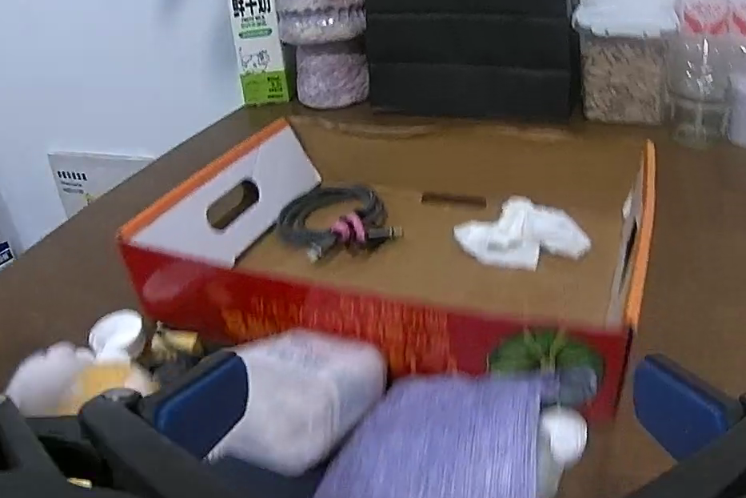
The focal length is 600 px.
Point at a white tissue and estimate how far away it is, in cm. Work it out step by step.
Position in the image: (528, 230)
Edge pixels: (458, 225), (589, 241)
Size in the image = √((589 − 458)² + (241 − 225)²) = 132 px
Actual size ≈ 10.0 cm
Distance = focal length × actual size ÷ size in the image = 600 × 10.0 ÷ 132 = 45.5 cm
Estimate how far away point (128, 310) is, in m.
0.411
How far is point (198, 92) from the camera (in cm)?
99.7
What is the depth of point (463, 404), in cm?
24.9
